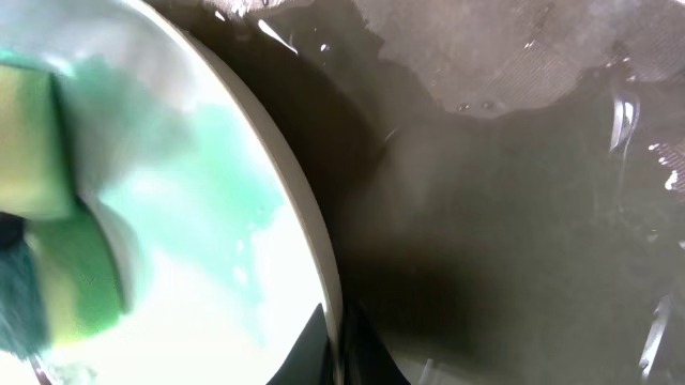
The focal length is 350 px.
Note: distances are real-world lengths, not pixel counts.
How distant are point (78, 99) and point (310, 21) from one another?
89 millimetres

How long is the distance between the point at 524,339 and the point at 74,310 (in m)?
0.154

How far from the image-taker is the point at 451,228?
7.8 cm

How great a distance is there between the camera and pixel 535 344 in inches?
2.97

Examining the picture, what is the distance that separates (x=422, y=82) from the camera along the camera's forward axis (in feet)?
0.243

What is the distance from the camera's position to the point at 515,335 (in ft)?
0.253

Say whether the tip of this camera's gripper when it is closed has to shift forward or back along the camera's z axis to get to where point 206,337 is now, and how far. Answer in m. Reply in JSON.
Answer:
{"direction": "forward", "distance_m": 0.027}

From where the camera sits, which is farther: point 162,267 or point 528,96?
point 162,267

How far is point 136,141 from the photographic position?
0.375ft

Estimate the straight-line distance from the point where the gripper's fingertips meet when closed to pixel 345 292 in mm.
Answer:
7

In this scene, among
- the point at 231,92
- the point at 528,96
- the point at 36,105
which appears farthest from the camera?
the point at 36,105

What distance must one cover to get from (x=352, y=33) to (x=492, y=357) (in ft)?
0.268

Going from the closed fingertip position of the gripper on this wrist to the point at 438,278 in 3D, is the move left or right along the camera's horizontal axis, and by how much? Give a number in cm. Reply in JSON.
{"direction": "right", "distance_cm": 2.4}

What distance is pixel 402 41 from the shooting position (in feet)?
0.242

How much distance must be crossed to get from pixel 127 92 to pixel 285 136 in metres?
0.056

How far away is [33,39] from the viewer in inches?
4.46

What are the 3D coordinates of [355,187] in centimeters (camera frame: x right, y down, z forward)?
(0.4, -0.1, 8.7)

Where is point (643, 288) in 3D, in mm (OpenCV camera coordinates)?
(57, 18, 64)

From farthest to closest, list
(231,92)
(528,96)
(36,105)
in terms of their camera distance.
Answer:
(36,105) → (231,92) → (528,96)

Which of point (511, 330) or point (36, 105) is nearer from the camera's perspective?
point (511, 330)

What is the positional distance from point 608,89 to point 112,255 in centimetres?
16.0

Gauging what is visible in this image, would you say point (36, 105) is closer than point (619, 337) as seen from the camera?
No

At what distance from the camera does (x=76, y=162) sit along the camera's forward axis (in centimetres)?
12.9

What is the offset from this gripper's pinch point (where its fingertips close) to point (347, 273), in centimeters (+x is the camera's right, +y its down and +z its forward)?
(0.2, -1.3, -0.1)

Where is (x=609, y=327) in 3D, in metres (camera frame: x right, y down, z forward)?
(0.054, 0.027, 0.068)

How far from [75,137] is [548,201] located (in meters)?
0.149

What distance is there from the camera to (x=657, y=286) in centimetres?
6.3
